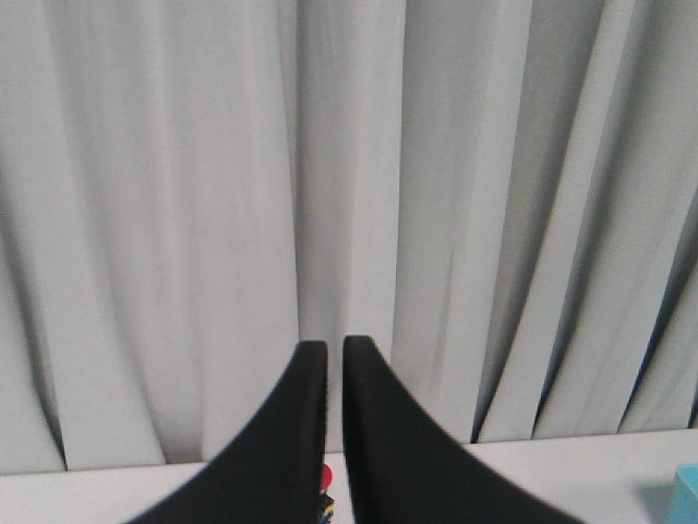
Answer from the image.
Out of the point at (671, 26) and the point at (637, 450), the one further from the camera is the point at (637, 450).
Out of the point at (297, 37) and the point at (545, 198), the one further from the camera is the point at (545, 198).
The photo places the point at (130, 162) at a depth of 51 centimetres.
Along the camera's viewing axis, the point at (288, 162) is 51 centimetres out.
The vector from the point at (50, 316) to the point at (288, 162) has a length of 29 centimetres.
Relative to the camera, the point at (50, 316) sits at a depth of 54 centimetres.
